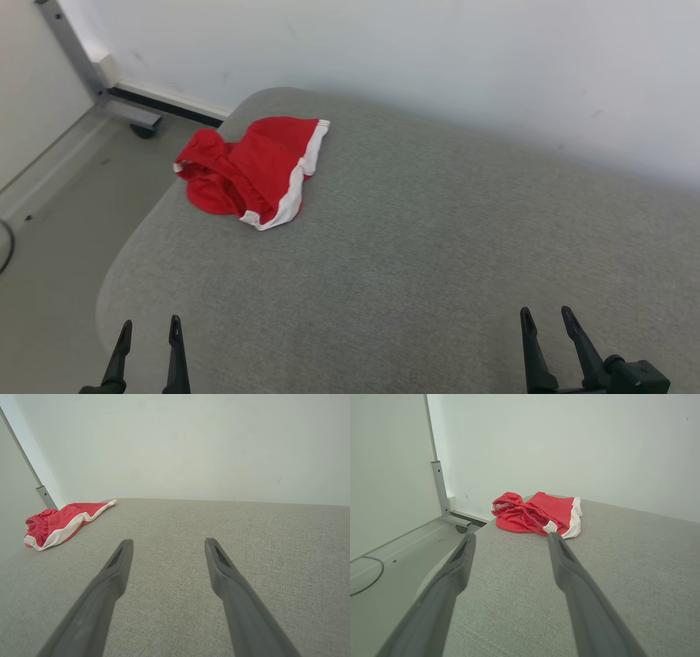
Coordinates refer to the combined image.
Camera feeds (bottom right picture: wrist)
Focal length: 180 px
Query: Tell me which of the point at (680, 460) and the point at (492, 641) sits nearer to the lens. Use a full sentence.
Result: Between the point at (680, 460) and the point at (492, 641), the lens is nearest to the point at (492, 641).
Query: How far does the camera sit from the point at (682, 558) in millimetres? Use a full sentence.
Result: The camera's distance to the point at (682, 558) comes out to 300 millimeters.
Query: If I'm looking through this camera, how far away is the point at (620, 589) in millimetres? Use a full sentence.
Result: The point at (620, 589) sits 252 millimeters from the camera.
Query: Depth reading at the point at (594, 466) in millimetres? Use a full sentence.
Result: Along the camera's viewing axis, the point at (594, 466) is 661 millimeters out.
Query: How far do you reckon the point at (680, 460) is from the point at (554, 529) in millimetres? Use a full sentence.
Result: Between the point at (680, 460) and the point at (554, 529), the distance is 517 millimeters.
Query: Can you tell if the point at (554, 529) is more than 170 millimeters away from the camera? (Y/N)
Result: Y.
